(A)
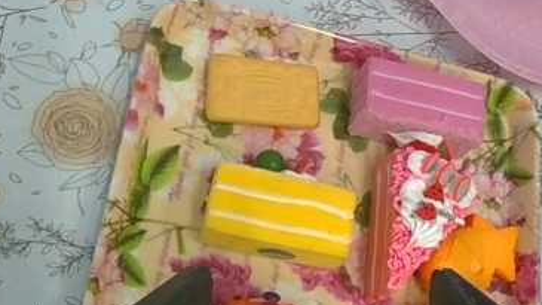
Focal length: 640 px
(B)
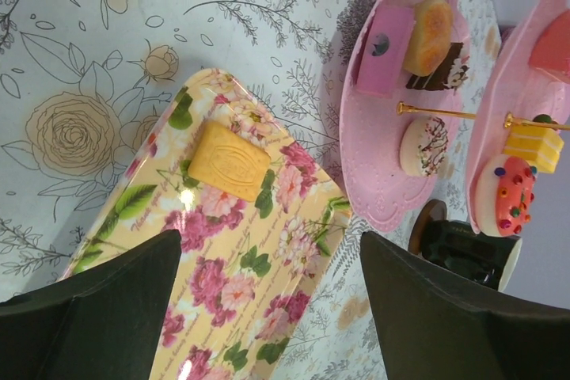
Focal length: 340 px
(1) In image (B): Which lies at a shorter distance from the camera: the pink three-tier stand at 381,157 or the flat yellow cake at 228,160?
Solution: The flat yellow cake, by the look of it.
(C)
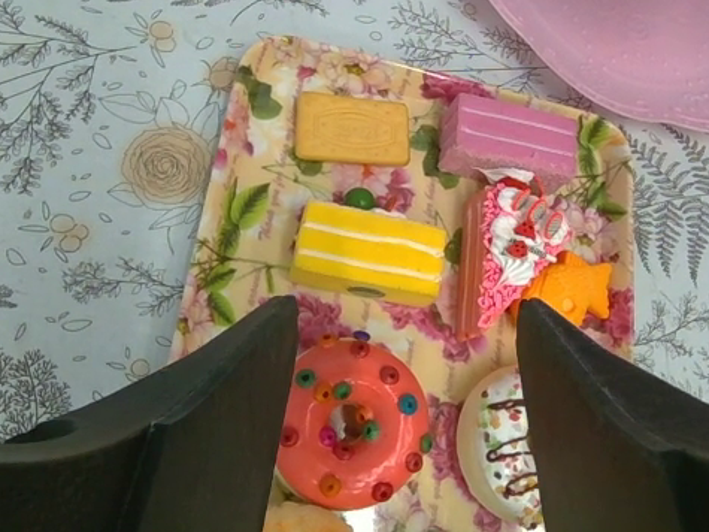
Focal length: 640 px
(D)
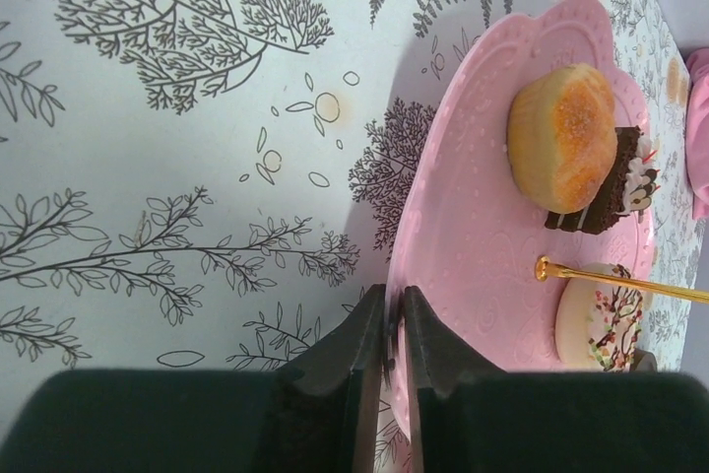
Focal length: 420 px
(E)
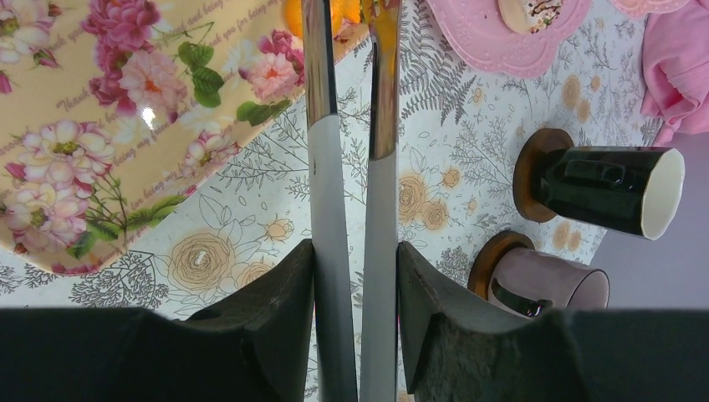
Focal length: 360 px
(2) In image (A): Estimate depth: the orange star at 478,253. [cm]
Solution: About 31.6 centimeters.
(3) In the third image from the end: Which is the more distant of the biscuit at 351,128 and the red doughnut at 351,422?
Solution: The biscuit is more distant.
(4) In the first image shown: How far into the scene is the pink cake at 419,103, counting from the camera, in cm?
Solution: Depth: 31.7 centimeters.
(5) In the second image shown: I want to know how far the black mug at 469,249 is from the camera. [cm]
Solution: About 45.0 centimeters from the camera.
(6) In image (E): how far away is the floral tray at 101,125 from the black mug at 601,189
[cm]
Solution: Somewhere around 38.4 centimeters.
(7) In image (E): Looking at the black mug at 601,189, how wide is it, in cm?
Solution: Around 7.5 centimeters, I'd say.
